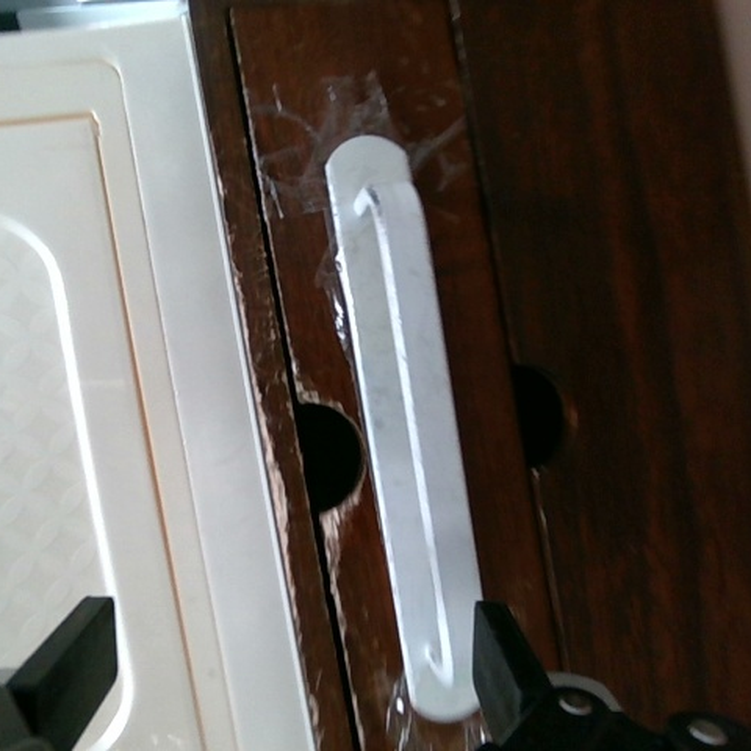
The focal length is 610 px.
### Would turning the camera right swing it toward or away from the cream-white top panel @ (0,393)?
Away from

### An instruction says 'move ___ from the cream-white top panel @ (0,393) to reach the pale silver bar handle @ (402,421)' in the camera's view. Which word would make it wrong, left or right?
Left

